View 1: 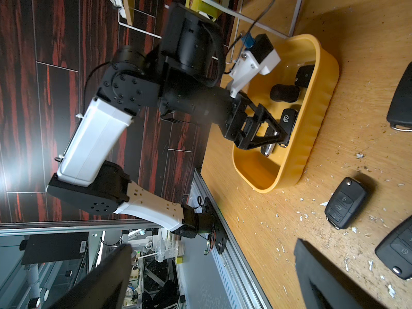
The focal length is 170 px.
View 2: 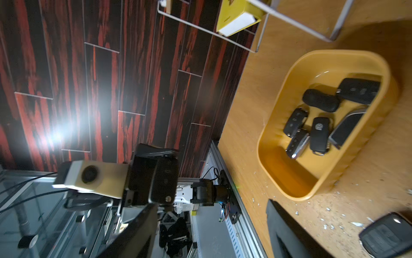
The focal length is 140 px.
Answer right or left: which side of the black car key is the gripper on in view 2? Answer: Left
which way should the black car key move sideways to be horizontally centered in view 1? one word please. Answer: Left
